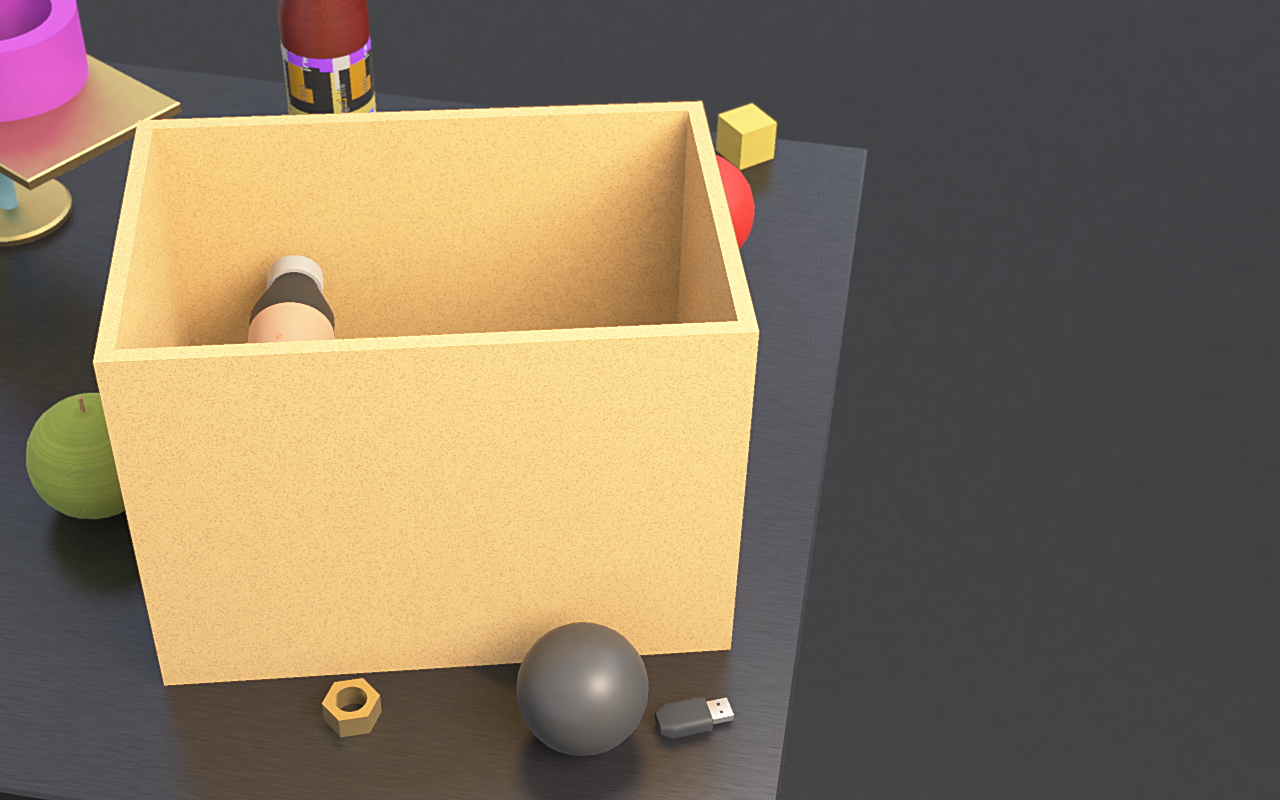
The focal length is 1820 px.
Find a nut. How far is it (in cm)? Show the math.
Position in the image: (351, 696)
Edges: (323, 711), (380, 703)
Span in the image = √((380 − 323)² + (711 − 703)²) = 58 px
Physical span ≈ 2.9 cm
Distance from the camera = focal length × physical span / span in the image = 1820 × 2.9 / 58 = 91.0 cm
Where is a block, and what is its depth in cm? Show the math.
Position in the image: (746, 136)
Edges: (737, 108), (755, 163)
Span in the image = √((755 − 737)² + (163 − 108)²) = 58 px
Physical span ≈ 4.2 cm
Distance from the camera = focal length × physical span / span in the image = 1820 × 4.2 / 58 = 131.8 cm
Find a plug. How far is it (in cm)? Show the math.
Position in the image: (692, 716)
Edges: (657, 724), (730, 708)
Span in the image = √((730 − 657)² + (724 − 708)²) = 75 px
Physical span ≈ 4.0 cm
Distance from the camera = focal length × physical span / span in the image = 1820 × 4.0 / 75 = 97.1 cm
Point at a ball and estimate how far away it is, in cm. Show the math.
Position in the image: (582, 688)
Edges: (582, 622), (582, 755)
Span in the image = 755 − 622 = 133 px
Physical span ≈ 6.5 cm
Distance from the camera = focal length × physical span / span in the image = 1820 × 6.5 / 133 = 88.9 cm
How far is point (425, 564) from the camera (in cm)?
91.6
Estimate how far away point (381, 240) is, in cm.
101.7
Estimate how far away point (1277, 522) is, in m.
2.24
